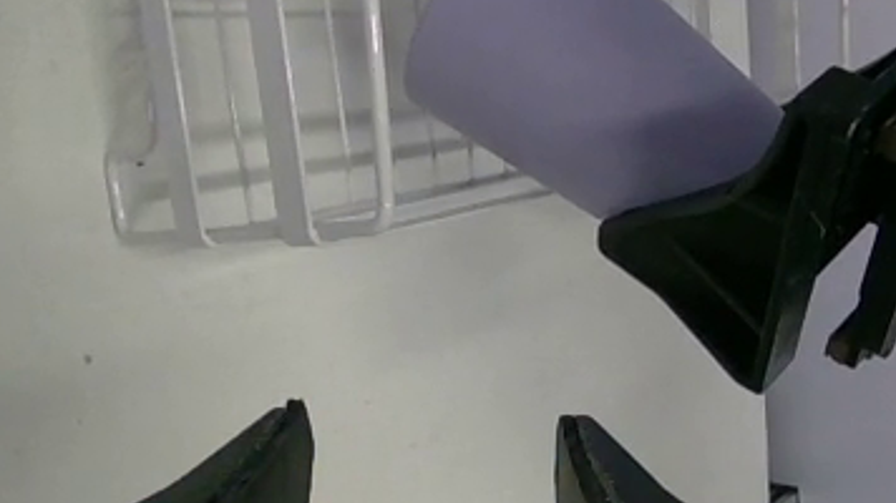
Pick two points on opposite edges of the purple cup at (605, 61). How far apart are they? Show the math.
True size ≈ 7.4 cm
Edges: (510, 163), (662, 1)
Apparent size = √((662 - 510)² + (163 - 1)²) = 222 px
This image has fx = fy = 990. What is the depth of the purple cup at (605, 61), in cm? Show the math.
Distance = focal length · true size / apparent size = 990 · 7.4 / 222 = 33.0 cm
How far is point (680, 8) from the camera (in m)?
0.70
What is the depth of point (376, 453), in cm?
48.2
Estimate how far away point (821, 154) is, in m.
0.24
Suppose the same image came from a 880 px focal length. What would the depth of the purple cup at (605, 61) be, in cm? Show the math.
Distance = focal length · true size / apparent size = 880 · 7.4 / 222 = 29.3 cm
